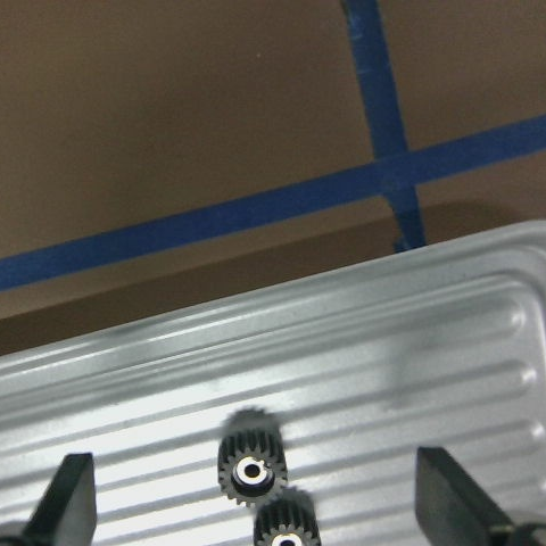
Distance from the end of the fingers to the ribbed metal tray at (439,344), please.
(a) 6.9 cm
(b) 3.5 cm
a
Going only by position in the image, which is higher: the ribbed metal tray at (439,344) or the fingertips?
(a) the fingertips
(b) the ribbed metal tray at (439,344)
b
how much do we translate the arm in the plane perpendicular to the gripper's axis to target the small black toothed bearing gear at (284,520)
1.0 cm right and 1.9 cm down
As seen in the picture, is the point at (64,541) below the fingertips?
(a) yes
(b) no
a
